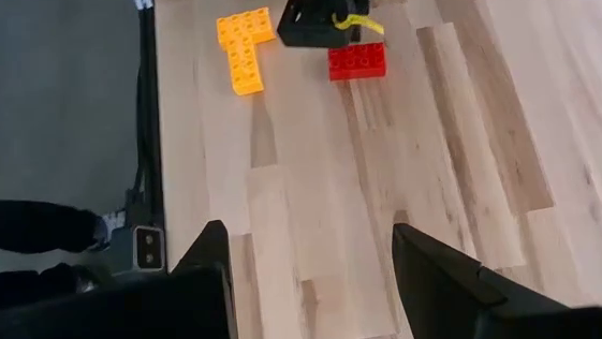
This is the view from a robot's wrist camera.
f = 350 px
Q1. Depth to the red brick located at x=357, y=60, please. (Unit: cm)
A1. 38.1

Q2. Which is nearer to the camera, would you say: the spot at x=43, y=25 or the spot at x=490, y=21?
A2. spot at x=490, y=21

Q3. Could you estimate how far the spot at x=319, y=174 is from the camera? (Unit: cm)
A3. 37.7

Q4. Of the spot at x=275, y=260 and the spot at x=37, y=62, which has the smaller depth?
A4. spot at x=275, y=260

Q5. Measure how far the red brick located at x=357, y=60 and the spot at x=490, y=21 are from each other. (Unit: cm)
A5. 16.7

